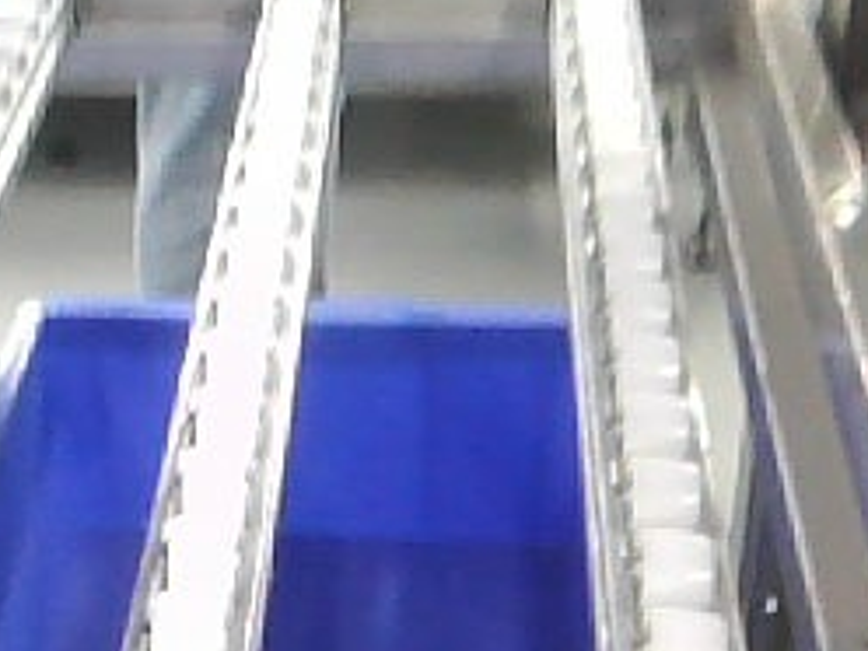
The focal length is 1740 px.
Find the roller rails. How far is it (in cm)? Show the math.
Location: (243, 348)
Edges: (172, 414), (289, 438)
Apparent size = √((289 − 172)² + (438 − 414)²) = 119 px
Actual size ≈ 4.3 cm
Depth = focal length × actual size ÷ apparent size = 1740 × 4.3 ÷ 119 = 62.9 cm
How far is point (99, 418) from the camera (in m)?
1.049
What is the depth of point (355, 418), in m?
1.045
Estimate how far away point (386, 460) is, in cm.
105.6
